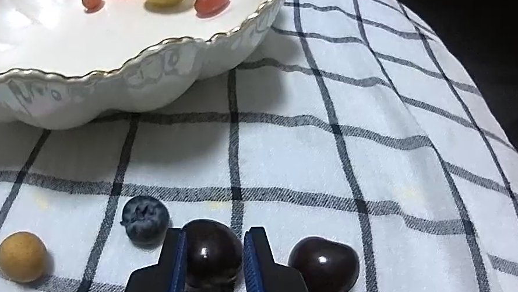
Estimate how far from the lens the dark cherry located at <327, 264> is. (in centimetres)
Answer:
12 centimetres
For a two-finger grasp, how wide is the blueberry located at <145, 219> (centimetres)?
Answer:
2 centimetres
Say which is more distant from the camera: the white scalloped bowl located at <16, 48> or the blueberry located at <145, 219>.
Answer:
The white scalloped bowl
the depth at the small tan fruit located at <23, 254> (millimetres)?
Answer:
129 millimetres
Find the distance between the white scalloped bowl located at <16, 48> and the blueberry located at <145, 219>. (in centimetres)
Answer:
21 centimetres
